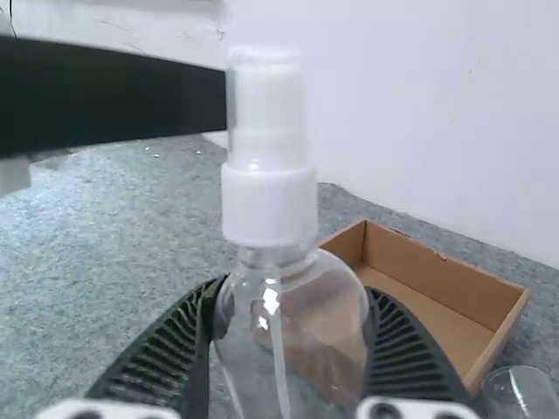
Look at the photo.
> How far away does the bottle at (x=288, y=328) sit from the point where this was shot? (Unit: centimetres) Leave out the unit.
10.1
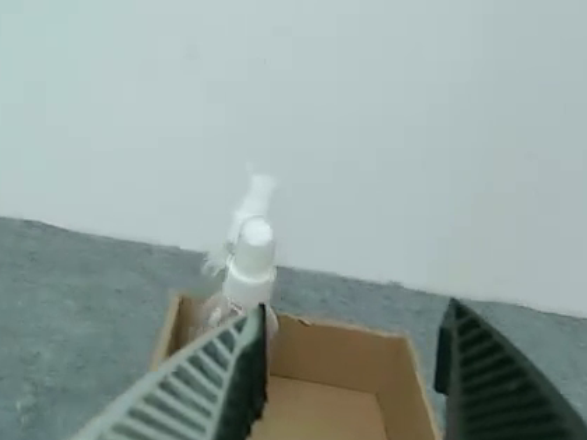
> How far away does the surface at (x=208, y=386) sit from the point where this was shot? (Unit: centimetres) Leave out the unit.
10.2
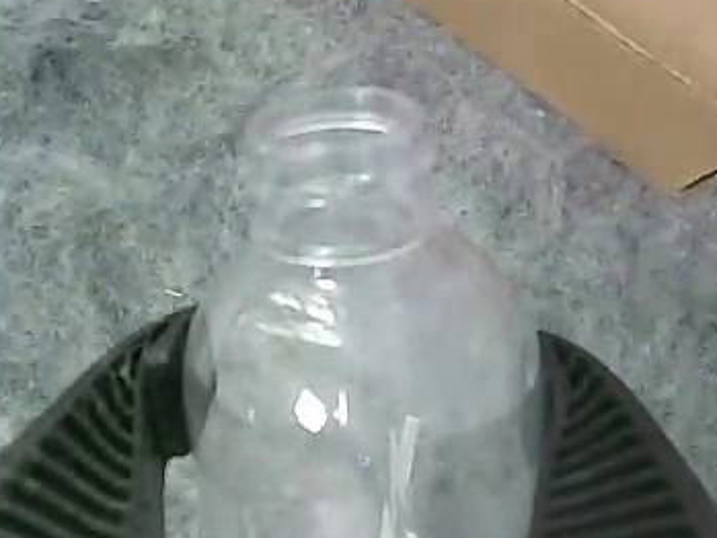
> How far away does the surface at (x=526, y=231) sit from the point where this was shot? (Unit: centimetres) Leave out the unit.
20.5
